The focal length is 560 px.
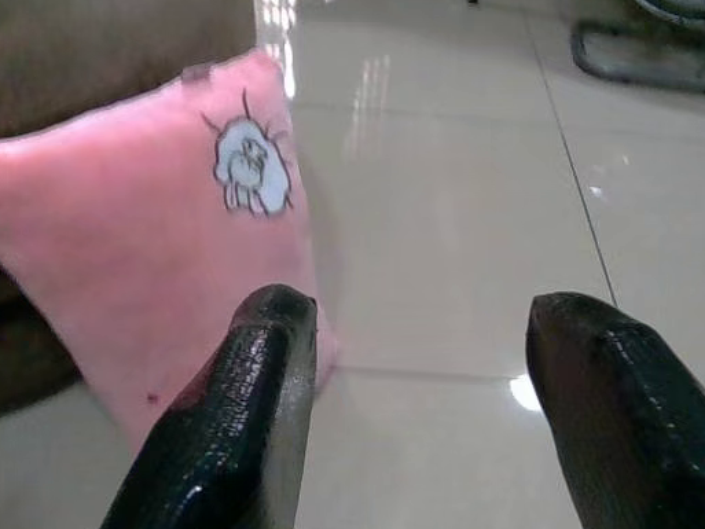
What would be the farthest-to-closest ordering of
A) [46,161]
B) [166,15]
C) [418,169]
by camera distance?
[418,169] > [166,15] > [46,161]

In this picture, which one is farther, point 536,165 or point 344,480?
point 536,165

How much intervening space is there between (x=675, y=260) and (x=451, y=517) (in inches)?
20.35

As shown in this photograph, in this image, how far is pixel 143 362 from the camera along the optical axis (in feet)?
1.44

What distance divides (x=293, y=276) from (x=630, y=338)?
0.45 m

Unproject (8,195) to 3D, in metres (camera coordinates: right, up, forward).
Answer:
(-0.213, 0.043, 0.358)

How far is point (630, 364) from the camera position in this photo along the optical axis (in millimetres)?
67

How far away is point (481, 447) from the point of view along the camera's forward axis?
23.89 inches

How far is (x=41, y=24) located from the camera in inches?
16.82

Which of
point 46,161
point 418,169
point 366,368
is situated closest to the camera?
point 46,161

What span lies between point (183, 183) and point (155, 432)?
0.37 meters

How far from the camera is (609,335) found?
0.07 m

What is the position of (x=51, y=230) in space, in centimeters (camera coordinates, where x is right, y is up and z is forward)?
(-19.6, 2.2, 37.3)

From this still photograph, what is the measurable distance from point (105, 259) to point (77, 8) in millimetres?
206

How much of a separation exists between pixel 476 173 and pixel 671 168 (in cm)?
34.3

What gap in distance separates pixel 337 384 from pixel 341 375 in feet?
0.04

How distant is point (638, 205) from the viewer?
863 mm

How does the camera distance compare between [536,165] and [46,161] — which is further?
[536,165]

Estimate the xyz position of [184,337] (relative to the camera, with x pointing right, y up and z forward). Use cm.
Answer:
(-13.3, -5.8, 45.0)

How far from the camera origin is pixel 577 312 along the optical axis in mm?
84

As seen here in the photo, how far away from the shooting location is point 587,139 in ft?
3.18

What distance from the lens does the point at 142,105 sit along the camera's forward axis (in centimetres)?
40.5

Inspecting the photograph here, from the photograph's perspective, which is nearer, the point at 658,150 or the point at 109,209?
the point at 109,209
